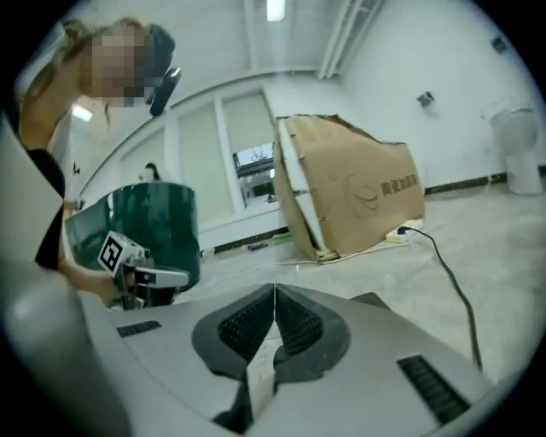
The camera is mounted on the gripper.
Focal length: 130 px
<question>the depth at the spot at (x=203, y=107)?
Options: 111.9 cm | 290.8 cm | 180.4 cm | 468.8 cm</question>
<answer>180.4 cm</answer>
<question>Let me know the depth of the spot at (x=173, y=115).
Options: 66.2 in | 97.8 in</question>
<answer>66.2 in</answer>
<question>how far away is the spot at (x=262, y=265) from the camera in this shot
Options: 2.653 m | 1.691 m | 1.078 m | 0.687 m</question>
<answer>0.687 m</answer>
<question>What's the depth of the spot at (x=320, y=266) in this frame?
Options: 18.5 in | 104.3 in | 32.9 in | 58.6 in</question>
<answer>18.5 in</answer>
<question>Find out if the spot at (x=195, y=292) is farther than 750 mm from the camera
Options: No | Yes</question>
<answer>No</answer>
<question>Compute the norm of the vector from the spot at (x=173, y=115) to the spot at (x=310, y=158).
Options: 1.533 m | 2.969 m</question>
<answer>2.969 m</answer>
